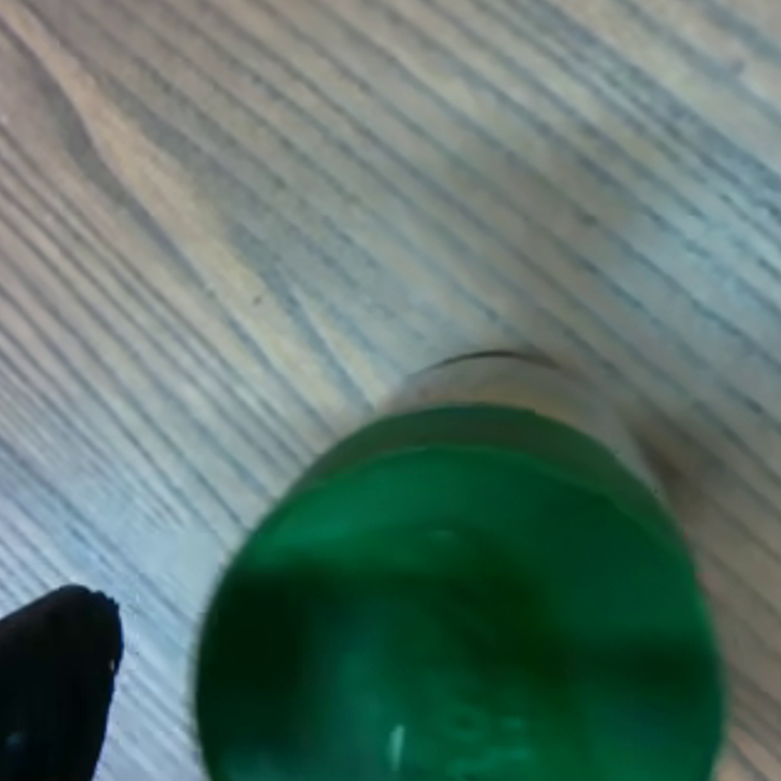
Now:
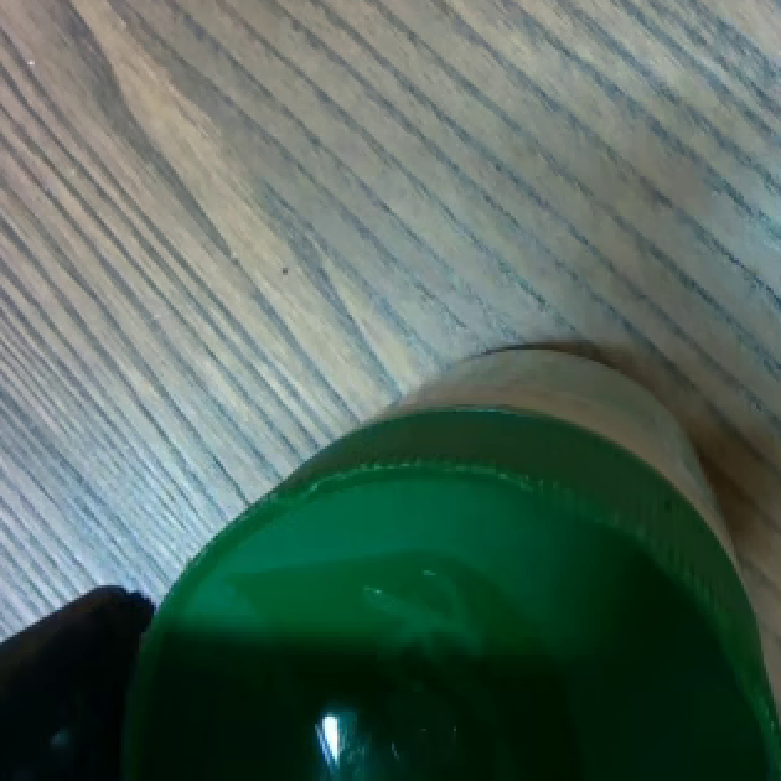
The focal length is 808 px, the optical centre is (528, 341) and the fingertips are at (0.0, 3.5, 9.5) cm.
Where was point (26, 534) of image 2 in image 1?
[16, 560]
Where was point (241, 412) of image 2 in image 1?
[222, 432]
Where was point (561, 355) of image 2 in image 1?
[513, 360]
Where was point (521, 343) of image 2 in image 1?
[476, 352]
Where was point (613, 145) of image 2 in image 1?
[546, 175]
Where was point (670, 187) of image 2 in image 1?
[598, 210]
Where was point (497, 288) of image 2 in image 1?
[451, 305]
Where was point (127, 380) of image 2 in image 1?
[111, 409]
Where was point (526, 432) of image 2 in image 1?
[506, 421]
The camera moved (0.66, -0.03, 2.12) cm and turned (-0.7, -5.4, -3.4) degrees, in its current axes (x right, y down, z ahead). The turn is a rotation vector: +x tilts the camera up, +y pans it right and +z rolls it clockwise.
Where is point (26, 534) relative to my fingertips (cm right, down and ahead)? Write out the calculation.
Same point in image 1: (16, 560)
Lens distortion: small
Corrected for the turn = (16, 560) rotated by (0.7, 5.4, 3.4) degrees = (107, 511)
Shift in x = 107 - 26 = 81 px
Pixels from centre = 107 - 528 = -421 px
Depth = (focal length · move right - pixels from centre · move ahead) / shift = (808 · 0.66 - (-421) · 2.12) / 81 = (533.28 - (-892.52)) / 81 = 1425.8 / 81 = 17.6 cm
Right of the camera = (x - centre x) · depth / focal length = (26 - 528) · 17.6 / 808 = -10.9 cm
Down from the camera = (y - centre y) · depth / focal length = (534 - 341) · 17.6 / 808 = 4.2 cm
Offset = (right, down, depth) - fingertips = (-10.9, 4.2, 17.6) - (0.0, 3.5, 9.5) = (-10.9, 0.7, 8.1) cm
Between the fingers? no
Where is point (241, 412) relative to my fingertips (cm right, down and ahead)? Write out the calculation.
Same point in image 1: (222, 432)
Lens distortion: small
Corrected for the turn = (222, 432) rotated by (0.7, 5.4, 3.4) degrees = (302, 404)
Shift in x = 302 - 241 = 61 px
Pixels from centre = 302 - 528 = -226 px
Depth = (focal length · move right - pixels from centre · move ahead) / shift = (808 · 0.66 - (-226) · 2.12) / 61 = (533.28 - (-479.12)) / 61 = 1012.4 / 61 = 16.6 cm
Right of the camera = (x - centre x) · depth / focal length = (241 - 528) · 16.6 / 808 = -5.9 cm
Down from the camera = (y - centre y) · depth / focal length = (412 - 341) · 16.6 / 808 = 1.5 cm
Offset = (right, down, depth) - fingertips = (-5.9, 1.5, 16.6) - (0.0, 3.5, 9.5) = (-5.9, -2.0, 7.1) cm
Between the fingers? no
